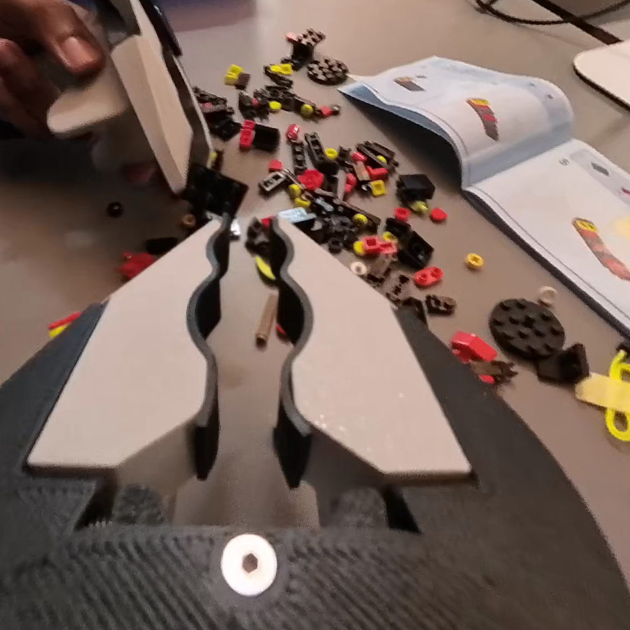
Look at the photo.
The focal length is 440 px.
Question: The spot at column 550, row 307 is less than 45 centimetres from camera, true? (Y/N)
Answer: Y.

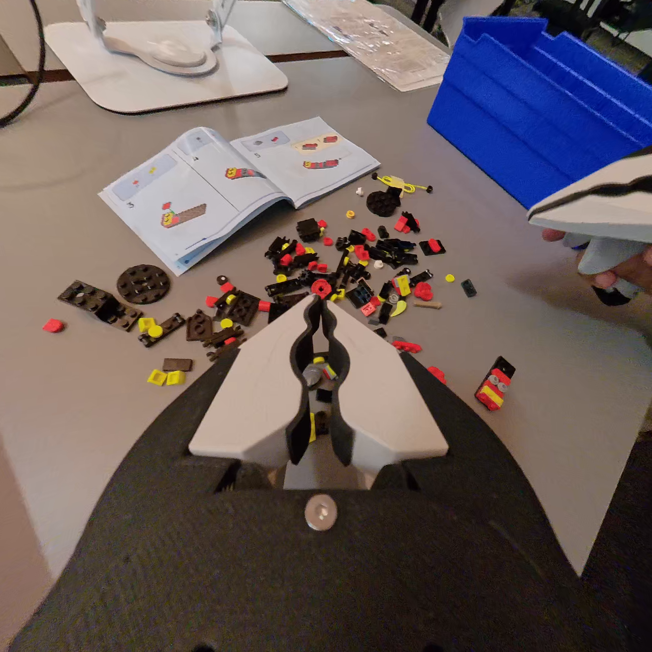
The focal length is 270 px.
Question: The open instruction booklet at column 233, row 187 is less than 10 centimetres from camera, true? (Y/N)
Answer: N.

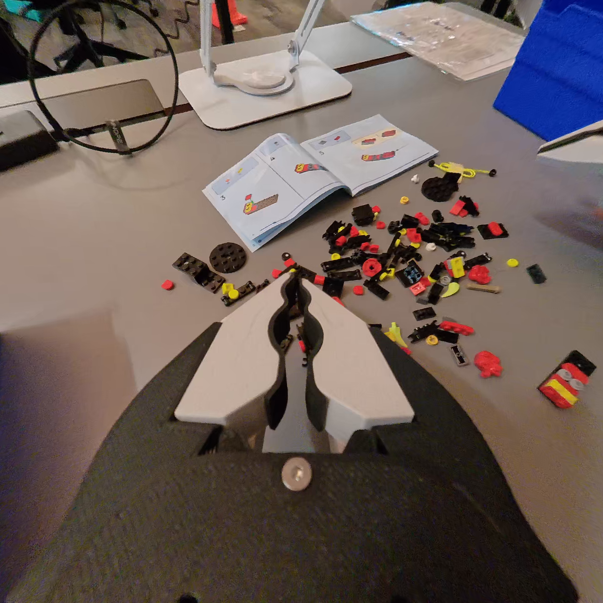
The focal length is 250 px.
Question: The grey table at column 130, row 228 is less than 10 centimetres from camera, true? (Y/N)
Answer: N.

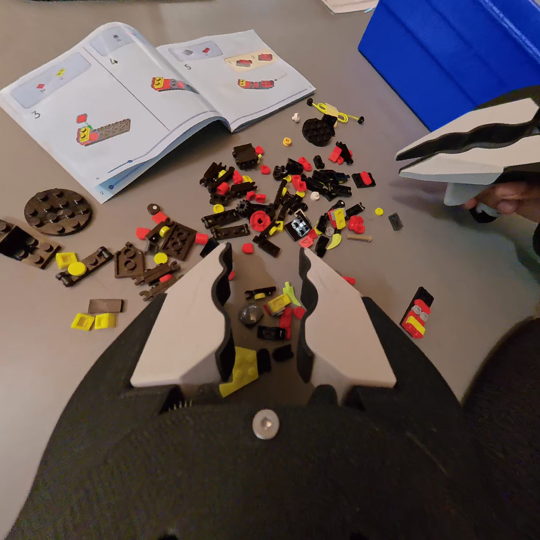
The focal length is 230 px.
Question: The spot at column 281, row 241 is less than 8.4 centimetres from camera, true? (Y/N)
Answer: N.

